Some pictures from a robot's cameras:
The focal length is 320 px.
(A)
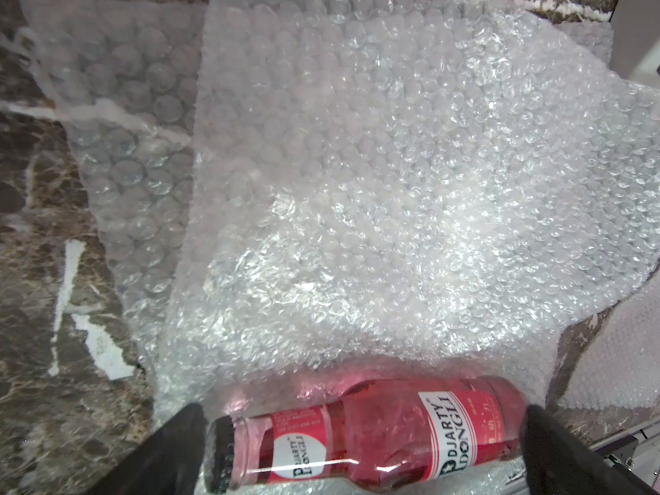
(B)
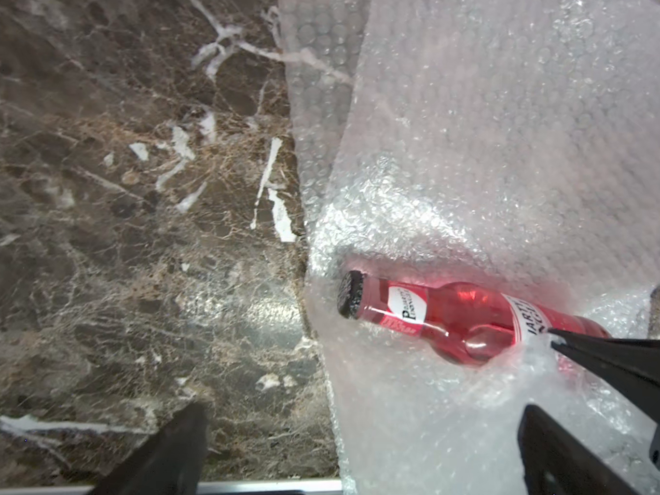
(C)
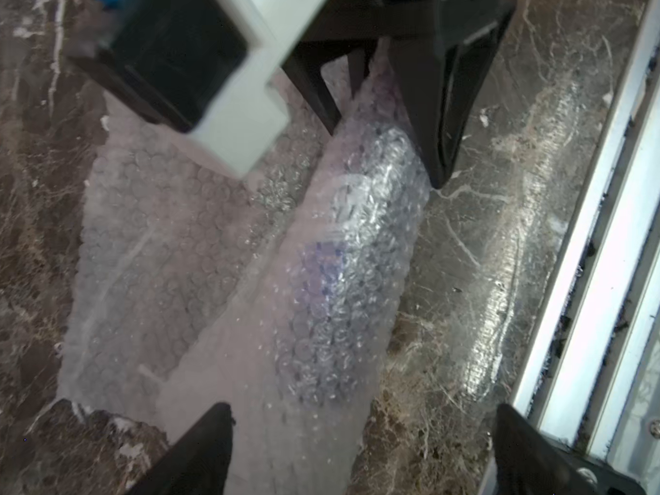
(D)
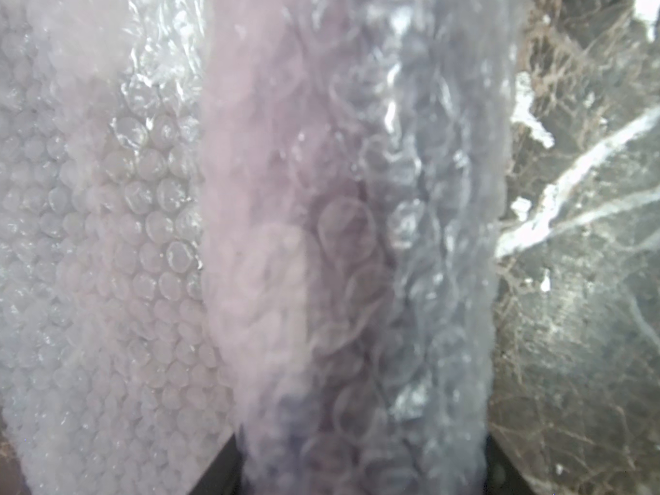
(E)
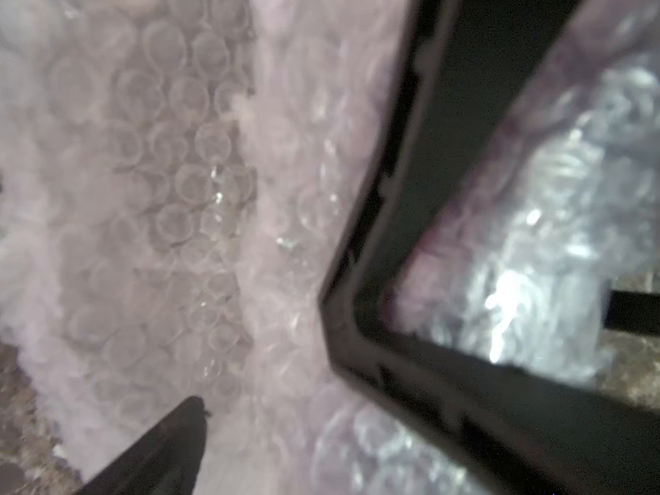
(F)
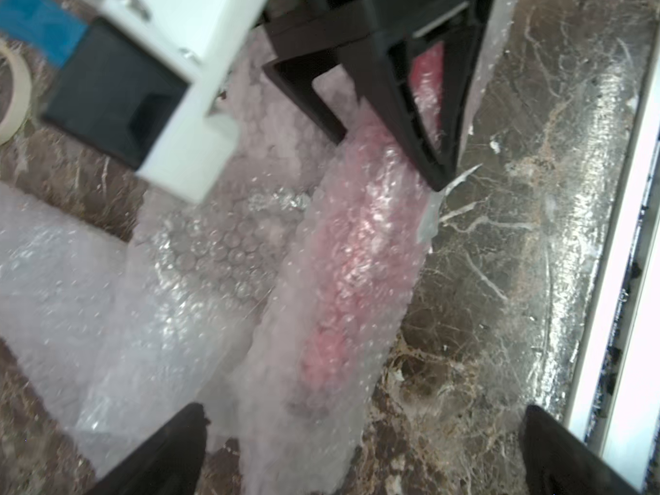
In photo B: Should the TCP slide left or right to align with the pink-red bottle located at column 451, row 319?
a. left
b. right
b
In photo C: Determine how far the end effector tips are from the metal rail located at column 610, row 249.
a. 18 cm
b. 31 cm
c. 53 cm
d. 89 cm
a
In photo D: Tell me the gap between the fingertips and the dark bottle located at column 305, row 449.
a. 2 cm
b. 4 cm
b
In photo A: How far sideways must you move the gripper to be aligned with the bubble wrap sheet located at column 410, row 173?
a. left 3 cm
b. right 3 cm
b
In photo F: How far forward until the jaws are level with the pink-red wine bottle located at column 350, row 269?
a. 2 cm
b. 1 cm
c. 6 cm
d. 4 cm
c
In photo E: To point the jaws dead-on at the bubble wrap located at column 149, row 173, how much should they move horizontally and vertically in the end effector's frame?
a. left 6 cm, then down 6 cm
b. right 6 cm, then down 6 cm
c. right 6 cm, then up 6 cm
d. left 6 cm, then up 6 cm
d
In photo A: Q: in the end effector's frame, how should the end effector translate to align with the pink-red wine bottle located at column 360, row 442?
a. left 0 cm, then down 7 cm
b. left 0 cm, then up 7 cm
a
